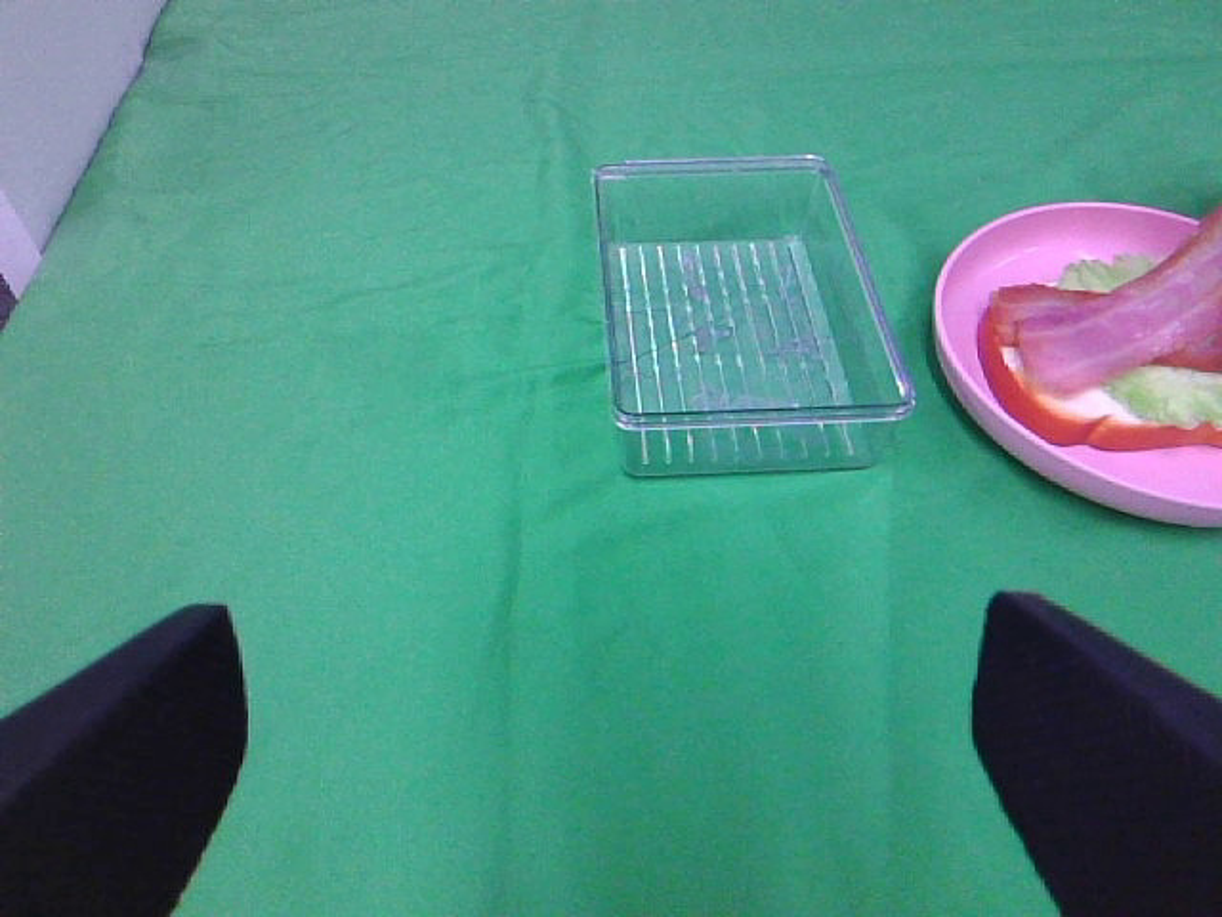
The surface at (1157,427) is 0.023 metres above the tabletop.
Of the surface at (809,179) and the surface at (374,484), the surface at (374,484) is lower.
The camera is 0.355 metres above the tabletop.
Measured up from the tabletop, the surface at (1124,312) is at 0.036 metres.
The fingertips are 0.242 metres off the tabletop.
